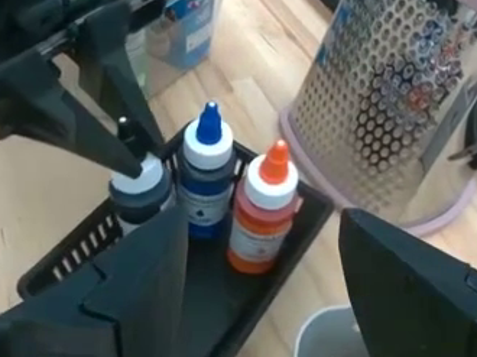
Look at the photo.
Q: What lateral direction should the gripper take to retreat from the blue-tipped bottle @ (x=203, y=175)?
A: right
Q: Is the straight-line distance between the gripper's fingertips and the orange-tipped bottle @ (x=262, y=216) at most 40 cm? True or false?
A: true
